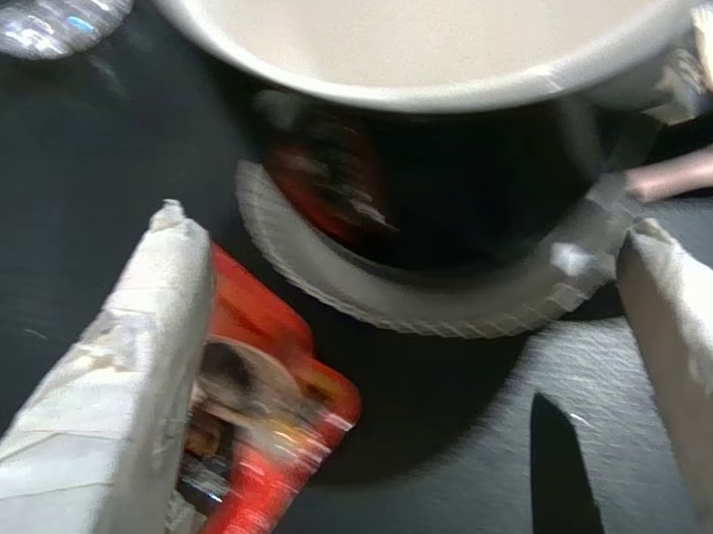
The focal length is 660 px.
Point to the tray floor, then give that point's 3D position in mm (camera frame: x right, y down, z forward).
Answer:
(421,493), at (15, 54, 154)

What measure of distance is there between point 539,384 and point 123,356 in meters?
0.11

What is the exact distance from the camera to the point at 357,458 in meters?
0.16

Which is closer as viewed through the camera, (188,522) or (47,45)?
(188,522)

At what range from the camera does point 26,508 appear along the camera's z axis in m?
0.07

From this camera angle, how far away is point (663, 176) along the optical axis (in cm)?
17.6

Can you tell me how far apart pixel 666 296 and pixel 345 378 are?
0.09 m

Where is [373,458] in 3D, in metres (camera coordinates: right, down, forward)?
(0.004, 0.046, 0.159)

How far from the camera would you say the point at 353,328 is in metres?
0.17

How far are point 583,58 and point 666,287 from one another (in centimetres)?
3.7

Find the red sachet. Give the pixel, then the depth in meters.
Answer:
(257, 401), 0.161 meters

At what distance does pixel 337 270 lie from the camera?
17.2 cm

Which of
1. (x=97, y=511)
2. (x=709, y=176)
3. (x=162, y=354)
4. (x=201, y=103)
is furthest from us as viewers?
(x=201, y=103)

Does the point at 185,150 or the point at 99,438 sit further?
the point at 185,150

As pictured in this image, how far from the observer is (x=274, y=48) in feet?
0.31

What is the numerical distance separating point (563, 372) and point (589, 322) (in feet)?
0.05

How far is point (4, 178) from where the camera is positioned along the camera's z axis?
214mm

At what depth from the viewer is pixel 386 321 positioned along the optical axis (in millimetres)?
165

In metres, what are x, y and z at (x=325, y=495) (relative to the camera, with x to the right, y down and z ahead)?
(-0.008, 0.055, 0.156)
